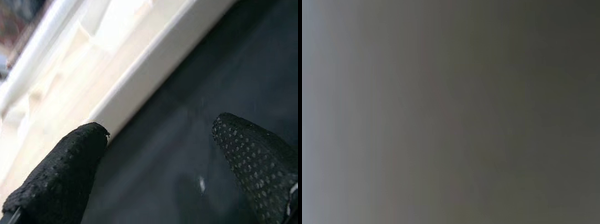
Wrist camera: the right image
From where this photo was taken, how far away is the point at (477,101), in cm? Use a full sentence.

The point at (477,101) lies at roughly 5.0 centimeters from the camera.

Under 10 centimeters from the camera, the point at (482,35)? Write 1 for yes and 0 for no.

1

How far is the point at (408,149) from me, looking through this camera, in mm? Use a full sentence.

The estimated depth of the point at (408,149) from the camera is 52 millimeters.

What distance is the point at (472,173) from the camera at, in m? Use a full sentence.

The point at (472,173) lies at roughly 0.053 meters from the camera.

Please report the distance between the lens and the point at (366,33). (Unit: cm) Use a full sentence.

The point at (366,33) appears at a camera distance of 4.8 centimeters.

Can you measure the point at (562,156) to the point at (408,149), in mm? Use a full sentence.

distance from the point at (562,156) to the point at (408,149) is roughly 17 millimeters

